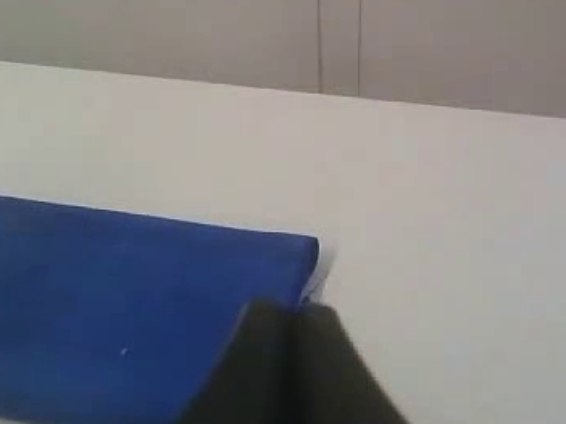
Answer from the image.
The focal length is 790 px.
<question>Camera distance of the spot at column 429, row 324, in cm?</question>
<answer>54.1</answer>
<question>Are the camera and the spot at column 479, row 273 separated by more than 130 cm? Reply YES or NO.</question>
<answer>NO.</answer>
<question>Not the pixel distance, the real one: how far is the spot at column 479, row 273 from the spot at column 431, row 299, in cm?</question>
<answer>4.6</answer>
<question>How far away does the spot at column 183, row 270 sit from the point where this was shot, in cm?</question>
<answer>57.9</answer>
